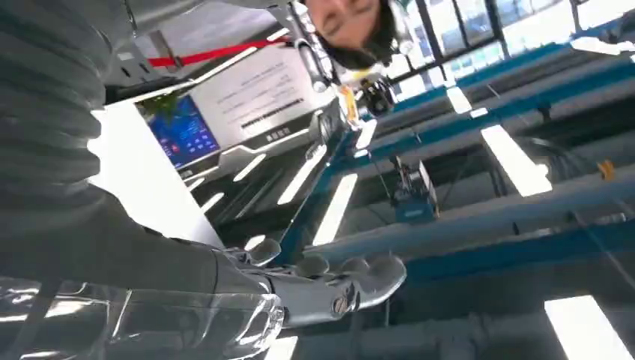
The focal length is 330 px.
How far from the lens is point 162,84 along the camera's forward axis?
1.413 metres

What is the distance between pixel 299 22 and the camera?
197.4 centimetres

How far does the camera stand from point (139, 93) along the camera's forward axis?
51.14 inches

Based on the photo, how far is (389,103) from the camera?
7.089 feet

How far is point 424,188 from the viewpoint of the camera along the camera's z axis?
2.053 metres
